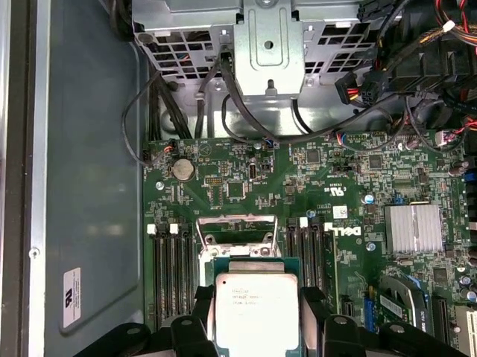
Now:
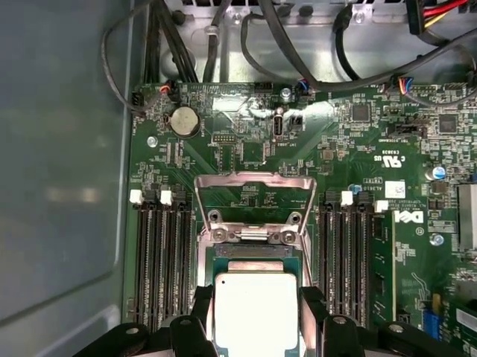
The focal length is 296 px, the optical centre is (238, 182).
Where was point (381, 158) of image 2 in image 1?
[329, 189]
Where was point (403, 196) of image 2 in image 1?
[346, 216]
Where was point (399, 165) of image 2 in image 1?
[342, 194]
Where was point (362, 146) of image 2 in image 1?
[315, 181]
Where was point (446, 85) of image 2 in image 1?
[373, 133]
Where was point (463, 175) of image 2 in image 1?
[387, 199]
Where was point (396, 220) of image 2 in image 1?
[342, 234]
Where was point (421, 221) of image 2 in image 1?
[359, 233]
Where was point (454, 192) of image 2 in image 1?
[381, 211]
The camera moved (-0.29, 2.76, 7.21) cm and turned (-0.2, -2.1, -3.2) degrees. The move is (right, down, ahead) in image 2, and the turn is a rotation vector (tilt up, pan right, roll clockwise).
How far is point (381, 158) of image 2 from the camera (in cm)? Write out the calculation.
Same point in image 1: (329, 189)
Lens distortion: small
Without the rotation = (329, 189) rotated by (0.2, 2.1, 3.2) degrees = (340, 193)
Shift in x = 340 - 381 = -41 px
Pixels from centre = 340 - 238 = 102 px
Depth = (focal length × move right - pixels from centre × move ahead) / shift = (296 × (-0.29) - 102 × 7.21) / (-41) = (-85.84 - 735.42) / (-41) = -821.26 / (-41) = 20.0 cm
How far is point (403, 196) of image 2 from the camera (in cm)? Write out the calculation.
Same point in image 1: (346, 216)
Lens distortion: small
Without the rotation = (346, 216) rotated by (0.2, 2.1, 3.2) degrees = (356, 222)
Shift in x = 356 - 403 = -47 px
Pixels from centre = 356 - 238 = 118 px
Depth = (focal length × move right - pixels from centre × move ahead) / shift = (296 × (-0.29) - 118 × 7.21) / (-47) = (-85.84 - 850.78) / (-47) = -936.62 / (-47) = 19.9 cm
